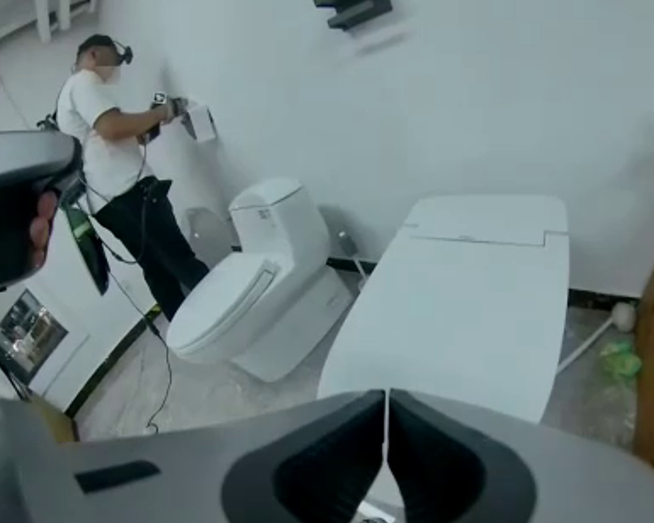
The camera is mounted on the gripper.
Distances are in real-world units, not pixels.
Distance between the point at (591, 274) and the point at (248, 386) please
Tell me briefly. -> Roughly 55.8 inches.
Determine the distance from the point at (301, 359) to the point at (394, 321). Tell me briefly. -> Approximately 29.3 inches.
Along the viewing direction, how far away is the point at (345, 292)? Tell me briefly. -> Close to 48.1 inches.
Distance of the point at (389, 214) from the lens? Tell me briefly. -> About 38.1 inches from the camera.
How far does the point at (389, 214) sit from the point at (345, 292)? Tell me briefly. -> Straight line: 17.6 inches.
